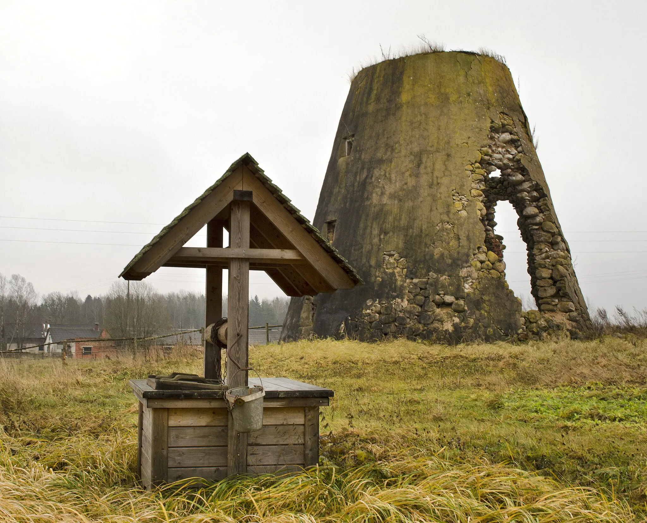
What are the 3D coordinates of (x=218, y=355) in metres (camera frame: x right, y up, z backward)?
(-1.04, -0.93, -6.16)

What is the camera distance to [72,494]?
491cm

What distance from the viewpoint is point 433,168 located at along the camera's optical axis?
54.8 feet

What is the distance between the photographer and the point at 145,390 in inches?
198

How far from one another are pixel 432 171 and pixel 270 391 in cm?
1247

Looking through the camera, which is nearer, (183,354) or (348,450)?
(348,450)

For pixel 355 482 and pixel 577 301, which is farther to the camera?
pixel 577 301

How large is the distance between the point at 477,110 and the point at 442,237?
159 inches

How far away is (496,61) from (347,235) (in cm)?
713

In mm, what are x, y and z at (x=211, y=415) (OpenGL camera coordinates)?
(-921, -1270, -5141)

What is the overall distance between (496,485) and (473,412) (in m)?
3.54

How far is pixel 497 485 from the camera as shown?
189 inches

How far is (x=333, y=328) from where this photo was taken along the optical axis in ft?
53.1

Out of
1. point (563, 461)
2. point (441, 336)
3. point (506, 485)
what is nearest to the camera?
point (506, 485)

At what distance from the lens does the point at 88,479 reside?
17.7 feet

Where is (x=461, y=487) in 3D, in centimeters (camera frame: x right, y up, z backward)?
(104, -171, -472)

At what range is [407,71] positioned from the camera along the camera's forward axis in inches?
719

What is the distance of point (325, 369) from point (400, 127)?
7958 millimetres

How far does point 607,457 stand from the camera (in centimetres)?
606

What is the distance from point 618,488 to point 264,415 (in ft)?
9.81

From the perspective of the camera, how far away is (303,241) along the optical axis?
18.4 feet

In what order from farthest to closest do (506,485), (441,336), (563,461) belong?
(441,336) → (563,461) → (506,485)

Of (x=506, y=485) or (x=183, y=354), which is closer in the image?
(x=506, y=485)
